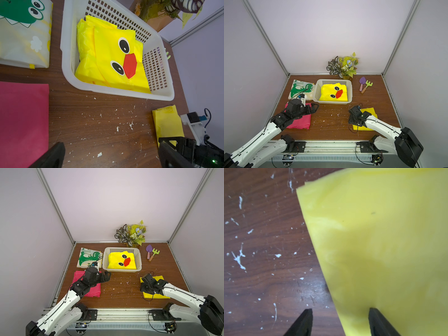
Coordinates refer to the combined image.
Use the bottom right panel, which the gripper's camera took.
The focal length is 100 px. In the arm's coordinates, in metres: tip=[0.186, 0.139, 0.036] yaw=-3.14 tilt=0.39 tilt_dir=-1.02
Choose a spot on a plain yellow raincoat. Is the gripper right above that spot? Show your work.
Plain yellow raincoat: at (391, 243)
Going straight down, the gripper lands at: (341, 309)
Error right in the image ≈ 0.041 m
Error up in the image ≈ 0.062 m
Image right, in the arm's axes = (cos(yaw), sin(yaw)) = (cos(-3.14), sin(-3.14)) = (-1.000, -0.002)
Image up, in the arm's axes = (-sin(yaw), cos(yaw)) = (0.002, -1.000)
Move = error right × image right + error up × image up = 0.041 × (-1.000, -0.002) + 0.062 × (0.002, -1.000) = (-0.041, -0.062) m
New position = tip + move = (0.186, 0.139) + (-0.041, -0.062) = (0.145, 0.077) m
Length of the move = √((-0.041)² + (-0.062)²) = 0.074 m
Lined up (within 0.02 m)? 0.074 ≥ 0.02, so no
